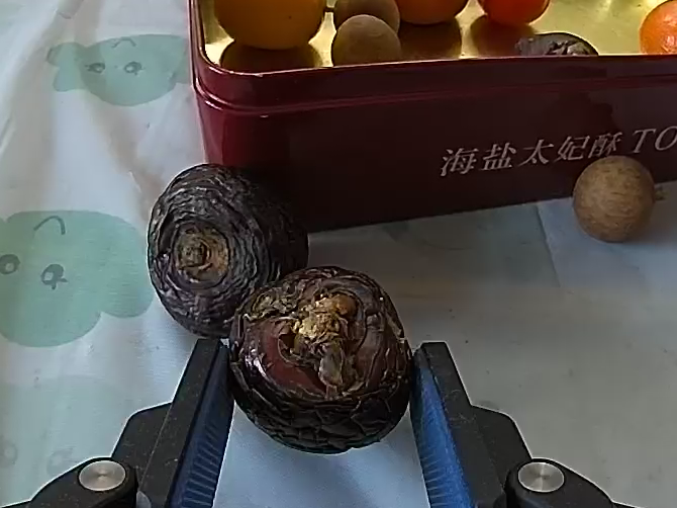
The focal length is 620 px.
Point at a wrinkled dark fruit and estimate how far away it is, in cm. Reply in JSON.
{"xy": [317, 343], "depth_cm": 10.8}
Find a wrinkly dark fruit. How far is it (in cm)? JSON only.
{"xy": [222, 238], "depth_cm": 13.1}
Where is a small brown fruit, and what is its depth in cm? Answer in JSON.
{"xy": [615, 192], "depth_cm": 15.4}
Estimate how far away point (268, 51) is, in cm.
22.1
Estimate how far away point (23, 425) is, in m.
0.13
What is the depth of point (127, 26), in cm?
23.8
